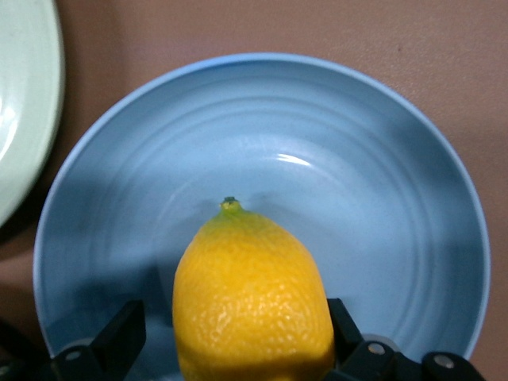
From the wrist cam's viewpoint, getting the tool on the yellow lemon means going up.
